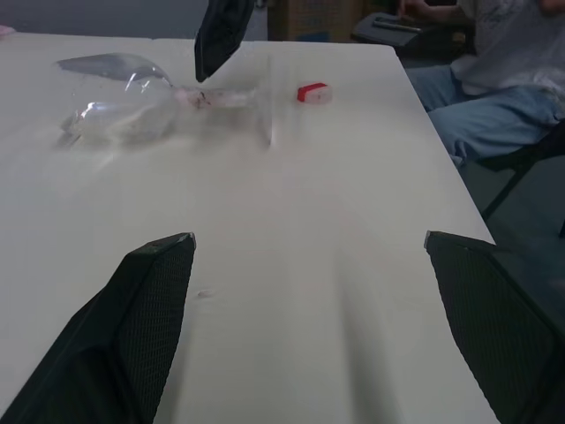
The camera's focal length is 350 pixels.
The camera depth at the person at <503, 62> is 0.936 m.
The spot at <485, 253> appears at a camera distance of 0.074 m.
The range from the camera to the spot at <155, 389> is 0.071 m.
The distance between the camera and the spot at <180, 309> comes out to 0.091 m.
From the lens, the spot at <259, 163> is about 0.287 m away.
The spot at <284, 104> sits 0.378 m from the camera.
